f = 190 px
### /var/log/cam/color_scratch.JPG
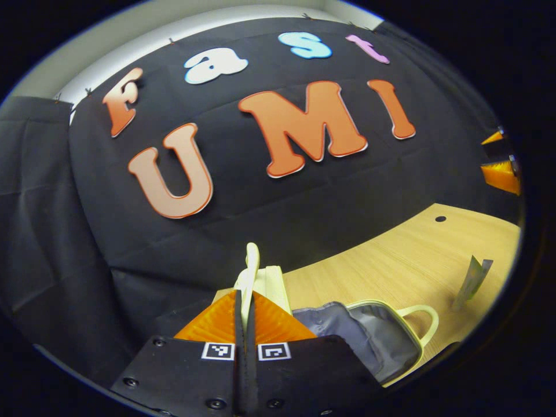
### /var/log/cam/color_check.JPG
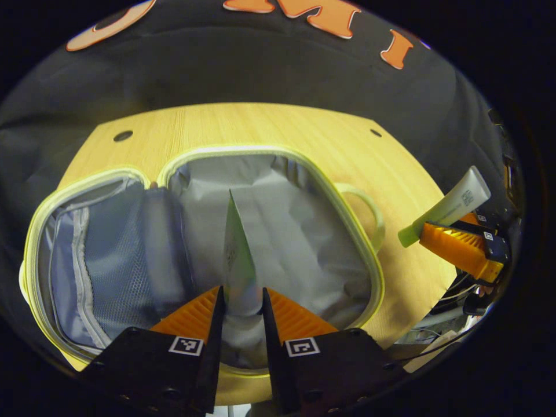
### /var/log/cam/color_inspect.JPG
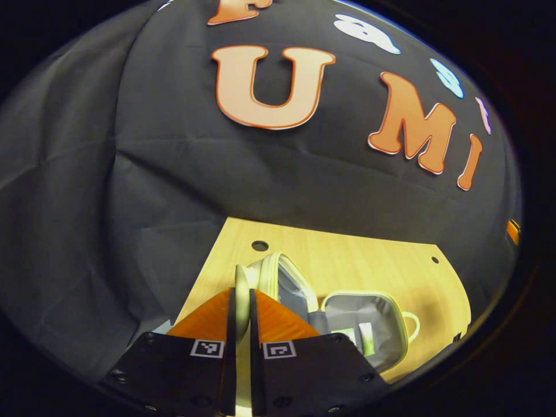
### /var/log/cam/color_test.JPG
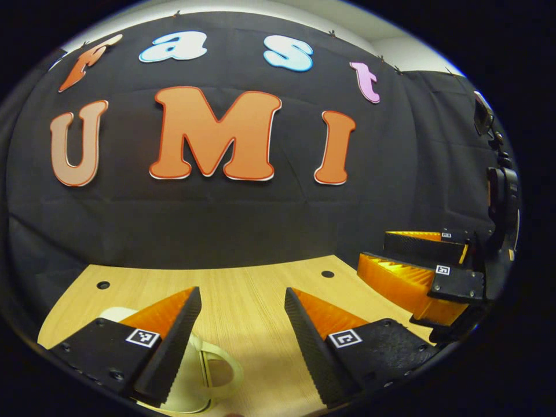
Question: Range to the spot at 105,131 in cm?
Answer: approximately 30.8 cm

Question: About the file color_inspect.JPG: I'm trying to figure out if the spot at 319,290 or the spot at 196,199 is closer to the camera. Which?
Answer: the spot at 319,290

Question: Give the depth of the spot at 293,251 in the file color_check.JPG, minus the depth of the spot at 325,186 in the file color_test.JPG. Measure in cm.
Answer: -43.4 cm

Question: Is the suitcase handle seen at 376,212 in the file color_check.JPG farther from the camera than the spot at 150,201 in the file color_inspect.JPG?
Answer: no

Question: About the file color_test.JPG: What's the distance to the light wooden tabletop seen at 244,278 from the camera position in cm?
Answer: approximately 63.2 cm

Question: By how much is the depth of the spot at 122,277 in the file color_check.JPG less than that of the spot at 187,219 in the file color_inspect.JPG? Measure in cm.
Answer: 51.9 cm

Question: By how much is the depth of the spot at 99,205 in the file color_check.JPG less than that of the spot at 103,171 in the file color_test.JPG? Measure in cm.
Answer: 18.1 cm

